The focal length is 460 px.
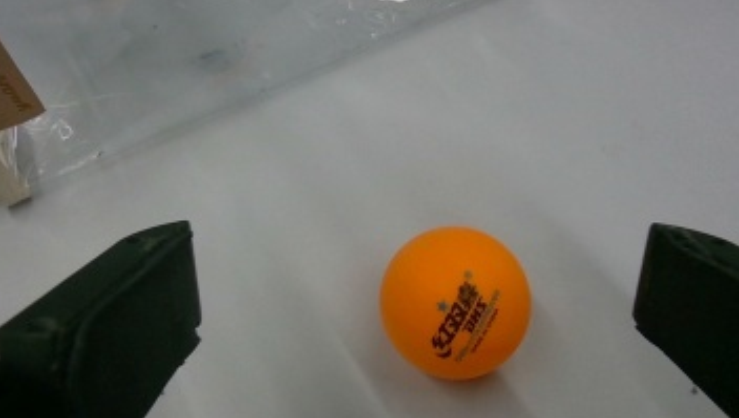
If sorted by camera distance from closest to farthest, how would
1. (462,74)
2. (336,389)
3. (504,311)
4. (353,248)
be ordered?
1. (504,311)
2. (336,389)
3. (353,248)
4. (462,74)

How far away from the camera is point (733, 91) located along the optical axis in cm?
19.2

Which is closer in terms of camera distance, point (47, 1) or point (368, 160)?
point (368, 160)

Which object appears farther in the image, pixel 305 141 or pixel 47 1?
pixel 47 1

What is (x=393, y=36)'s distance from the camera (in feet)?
0.680

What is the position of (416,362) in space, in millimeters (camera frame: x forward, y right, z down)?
(113, 12, 38)

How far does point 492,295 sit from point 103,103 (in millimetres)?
168

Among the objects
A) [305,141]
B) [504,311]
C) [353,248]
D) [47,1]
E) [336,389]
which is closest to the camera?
[504,311]

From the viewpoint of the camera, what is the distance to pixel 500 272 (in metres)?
0.108

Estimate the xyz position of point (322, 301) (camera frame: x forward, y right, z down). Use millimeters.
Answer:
(141, -15, 29)

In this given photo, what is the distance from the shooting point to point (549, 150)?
0.174m

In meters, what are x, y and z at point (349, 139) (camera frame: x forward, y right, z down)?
(0.175, -0.008, -0.027)

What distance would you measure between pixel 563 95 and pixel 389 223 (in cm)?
9.7

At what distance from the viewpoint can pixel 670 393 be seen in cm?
12.8

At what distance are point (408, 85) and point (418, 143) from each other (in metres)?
0.032

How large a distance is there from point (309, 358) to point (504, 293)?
6.1 centimetres

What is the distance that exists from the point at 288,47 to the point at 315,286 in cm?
11.4

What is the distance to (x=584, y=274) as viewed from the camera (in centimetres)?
14.7

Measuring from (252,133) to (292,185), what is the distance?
0.030 m

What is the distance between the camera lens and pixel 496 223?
157 millimetres

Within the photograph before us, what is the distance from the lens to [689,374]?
82 mm

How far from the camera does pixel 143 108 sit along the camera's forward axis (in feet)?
0.599

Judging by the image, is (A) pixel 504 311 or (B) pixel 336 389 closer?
(A) pixel 504 311
